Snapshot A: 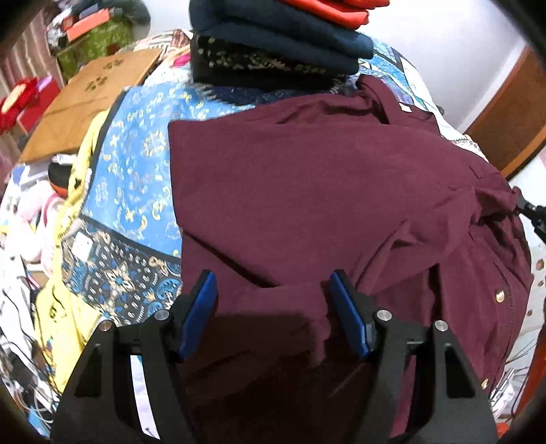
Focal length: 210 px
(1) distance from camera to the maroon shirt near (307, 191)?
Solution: About 163 mm.
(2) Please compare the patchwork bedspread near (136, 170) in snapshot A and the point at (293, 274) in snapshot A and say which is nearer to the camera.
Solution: The point at (293, 274) in snapshot A.
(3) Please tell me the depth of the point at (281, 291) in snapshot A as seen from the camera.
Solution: About 129 mm.
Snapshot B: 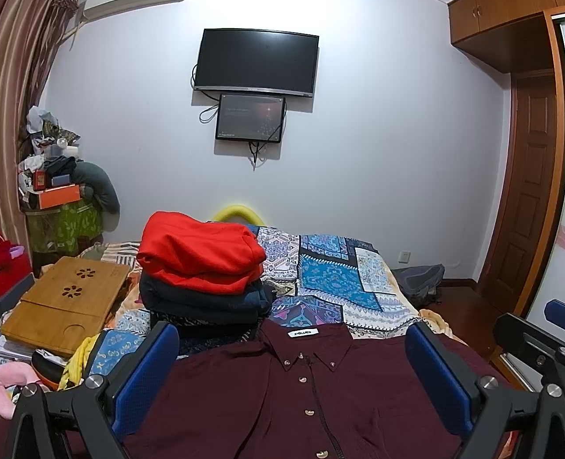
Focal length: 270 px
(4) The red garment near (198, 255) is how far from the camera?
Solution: About 443 mm.
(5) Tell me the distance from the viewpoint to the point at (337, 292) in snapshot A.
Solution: About 99 mm.
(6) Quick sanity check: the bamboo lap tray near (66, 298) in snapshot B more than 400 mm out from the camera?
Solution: Yes.
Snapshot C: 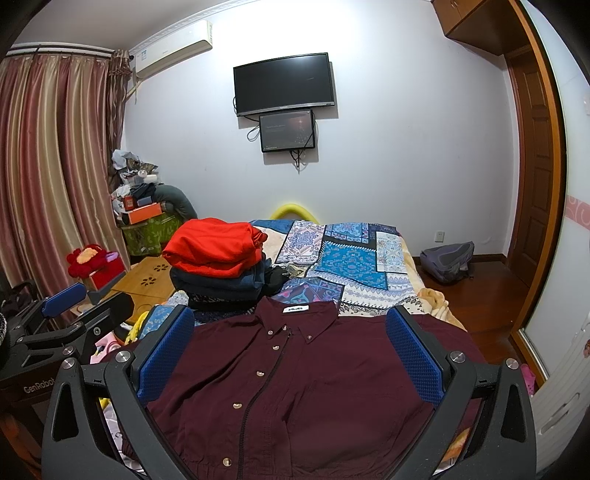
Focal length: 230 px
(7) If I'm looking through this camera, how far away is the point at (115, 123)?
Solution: About 1489 mm.
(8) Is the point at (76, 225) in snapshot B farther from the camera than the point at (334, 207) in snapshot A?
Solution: Yes.
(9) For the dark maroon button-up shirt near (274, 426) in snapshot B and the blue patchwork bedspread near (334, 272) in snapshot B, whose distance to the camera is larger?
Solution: The blue patchwork bedspread.
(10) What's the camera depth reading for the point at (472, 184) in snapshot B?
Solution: About 1788 mm.
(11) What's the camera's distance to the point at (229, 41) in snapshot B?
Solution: About 1339 mm.
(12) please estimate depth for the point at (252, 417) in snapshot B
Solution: About 291 mm.
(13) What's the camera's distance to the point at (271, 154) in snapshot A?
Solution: About 179 mm.
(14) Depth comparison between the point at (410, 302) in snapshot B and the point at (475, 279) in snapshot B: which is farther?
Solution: The point at (475, 279) in snapshot B.
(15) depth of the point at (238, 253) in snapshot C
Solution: About 512 mm.
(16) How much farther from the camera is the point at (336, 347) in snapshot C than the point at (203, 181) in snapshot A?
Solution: 232 mm.
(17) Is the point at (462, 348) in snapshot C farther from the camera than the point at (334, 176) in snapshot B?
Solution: No.
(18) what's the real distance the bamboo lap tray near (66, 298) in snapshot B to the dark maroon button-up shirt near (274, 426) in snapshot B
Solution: About 742 mm.
